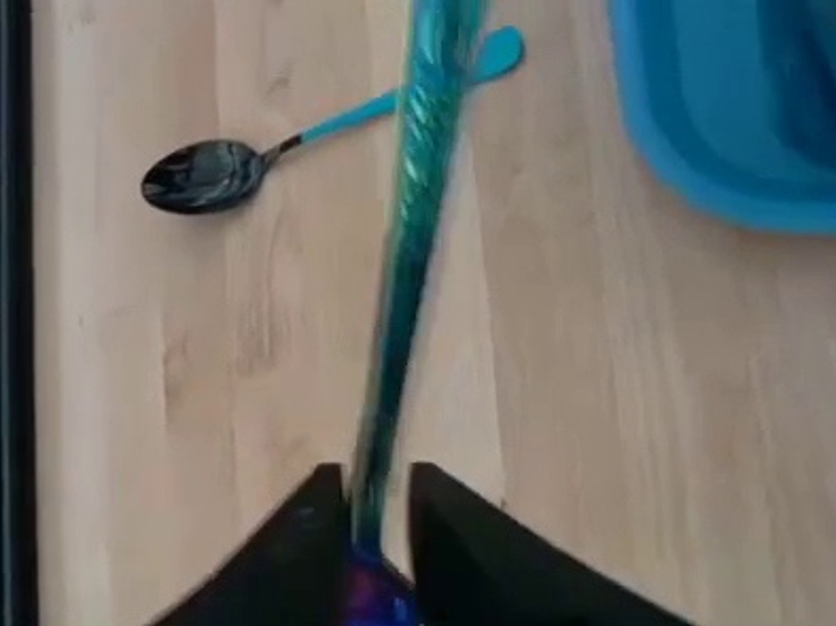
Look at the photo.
Prompt: Is the spoon less than 45 centimetres from where the fingers end? Yes or no?
Response: yes

